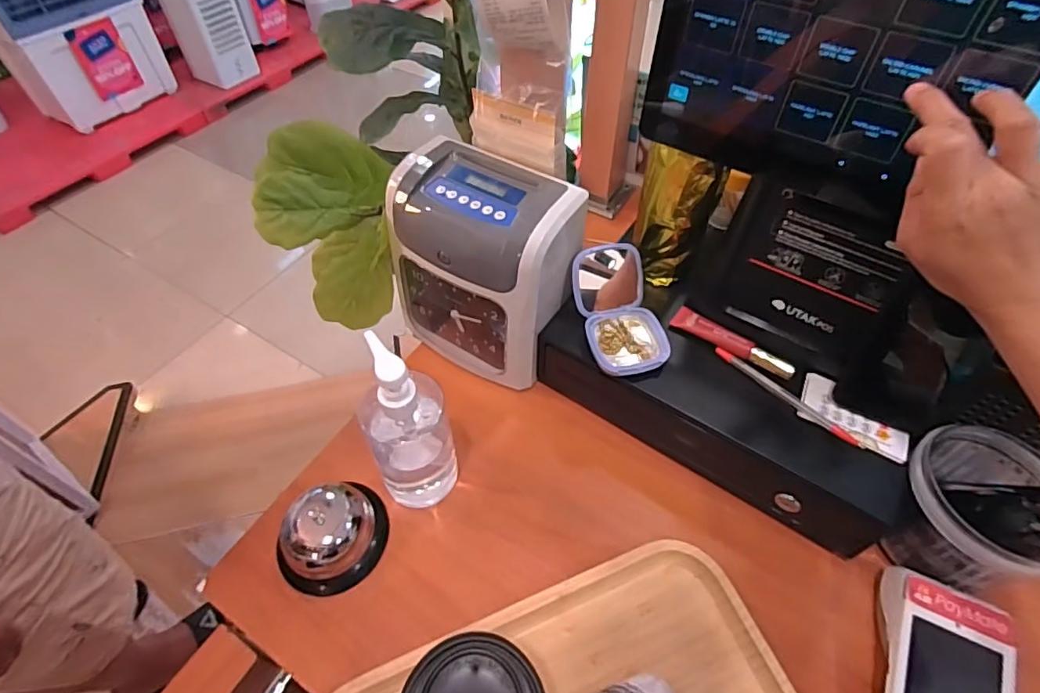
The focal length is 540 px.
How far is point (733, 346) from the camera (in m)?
0.52
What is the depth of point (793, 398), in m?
0.49
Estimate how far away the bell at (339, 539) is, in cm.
49.7
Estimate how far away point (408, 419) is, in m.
0.44
